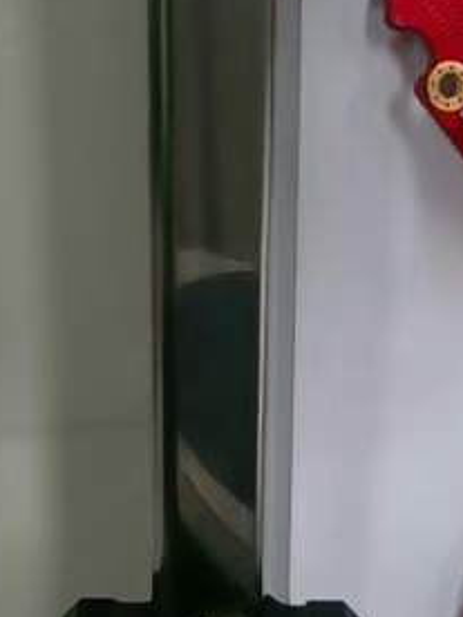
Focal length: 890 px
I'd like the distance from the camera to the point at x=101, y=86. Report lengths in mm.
The point at x=101, y=86 sits about 116 mm away.
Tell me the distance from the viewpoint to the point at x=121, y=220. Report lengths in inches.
4.8 in, roughly.
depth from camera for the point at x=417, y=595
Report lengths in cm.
The point at x=417, y=595 sits about 15.4 cm away.
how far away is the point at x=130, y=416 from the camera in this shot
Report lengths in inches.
Roughly 5.2 in from the viewpoint.
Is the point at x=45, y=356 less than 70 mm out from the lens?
No
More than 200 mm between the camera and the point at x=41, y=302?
No
